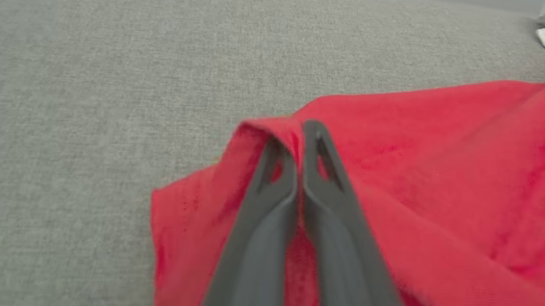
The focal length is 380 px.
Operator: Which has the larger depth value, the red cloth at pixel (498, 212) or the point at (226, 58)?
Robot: point at (226, 58)
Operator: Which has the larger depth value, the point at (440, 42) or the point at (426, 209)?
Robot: point at (440, 42)
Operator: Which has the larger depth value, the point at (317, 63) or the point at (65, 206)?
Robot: point at (317, 63)
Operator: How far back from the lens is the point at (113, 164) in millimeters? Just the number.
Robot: 176
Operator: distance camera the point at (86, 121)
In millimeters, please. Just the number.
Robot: 187
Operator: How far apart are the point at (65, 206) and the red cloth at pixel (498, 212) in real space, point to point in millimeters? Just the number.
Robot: 182
